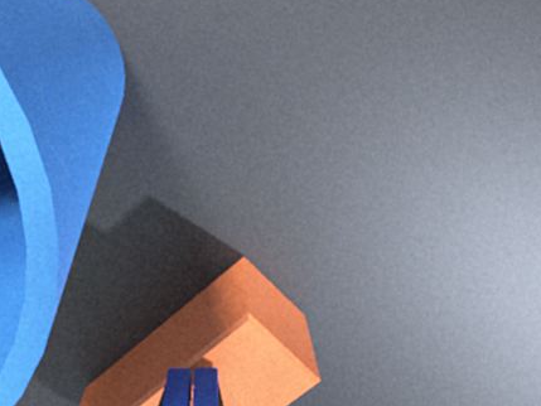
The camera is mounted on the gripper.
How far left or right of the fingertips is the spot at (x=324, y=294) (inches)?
1.5 inches to the right
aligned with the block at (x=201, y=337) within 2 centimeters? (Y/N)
Y
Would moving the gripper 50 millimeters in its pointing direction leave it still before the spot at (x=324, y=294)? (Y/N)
N
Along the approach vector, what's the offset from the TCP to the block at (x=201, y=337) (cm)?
0.8 centimeters
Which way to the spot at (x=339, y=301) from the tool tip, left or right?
right
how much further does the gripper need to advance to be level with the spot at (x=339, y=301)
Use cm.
3.1 centimeters
